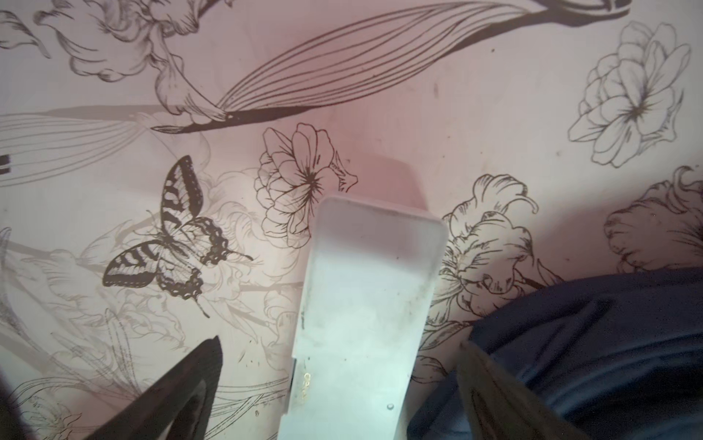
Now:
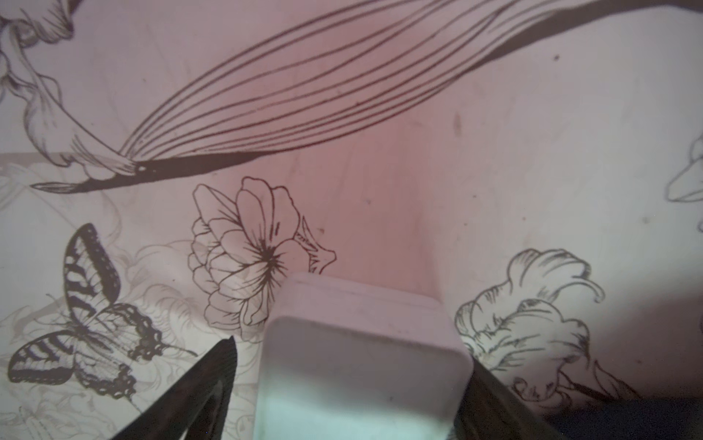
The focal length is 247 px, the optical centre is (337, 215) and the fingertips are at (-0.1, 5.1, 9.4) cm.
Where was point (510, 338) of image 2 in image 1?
[478, 242]
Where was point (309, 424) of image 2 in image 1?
[343, 275]
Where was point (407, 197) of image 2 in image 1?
[405, 137]
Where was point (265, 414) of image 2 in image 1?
[312, 271]
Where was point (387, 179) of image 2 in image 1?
[392, 125]
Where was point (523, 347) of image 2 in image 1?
[487, 248]
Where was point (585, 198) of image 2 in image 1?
[519, 139]
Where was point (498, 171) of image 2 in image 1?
[463, 120]
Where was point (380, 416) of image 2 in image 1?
[390, 270]
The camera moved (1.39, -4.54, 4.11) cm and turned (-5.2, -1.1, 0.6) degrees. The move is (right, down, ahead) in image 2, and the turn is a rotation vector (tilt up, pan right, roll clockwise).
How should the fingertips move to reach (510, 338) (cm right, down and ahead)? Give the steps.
Match in image 1: (478, 242)
Lens distortion: small
Corrected for the turn = (478, 242) rotated by (5.2, 1.1, -0.6) degrees = (484, 218)
Parallax in y = 218 - 338 = -120 px
Pixels from centre = 218 - 215 = 3 px
Depth = (focal length * move down - pixels from centre * move ahead) / parallax = (247 * (-4.54) - 3 * 4.11) / (-120) = (-1121.38 - 12.33) / (-120) = -1133.71 / (-120) = 9.4 cm
Right of the camera: about 6.7 cm
Down from the camera: about 4.4 cm
From the fingertips = (right, down, depth) - fingertips = (6.7, 4.4, 9.4) - (-0.1, 5.1, 9.4) = (6.8, -0.7, 0.0) cm
Between the fingers? no
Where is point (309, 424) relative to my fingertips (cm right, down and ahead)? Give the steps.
Match in image 1: (343, 275)
Lens distortion: small
Corrected for the turn = (343, 275) rotated by (5.2, 1.1, -0.6) degrees = (348, 252)
Parallax in y = 252 - 424 = -172 px
Pixels from centre = 252 - 215 = 37 px
Depth = (focal length * move down - pixels from centre * move ahead) / parallax = (247 * (-4.54) - 37 * 4.11) / (-172) = (-1121.38 - 152.07) / (-172) = -1273.45 / (-172) = 7.4 cm
Right of the camera: about -0.8 cm
Down from the camera: about 5.9 cm
From the fingertips = (right, down, depth) - fingertips = (-0.8, 5.9, 7.4) - (-0.1, 5.1, 9.4) = (-0.7, 0.8, -2.0) cm
Between the fingers? yes
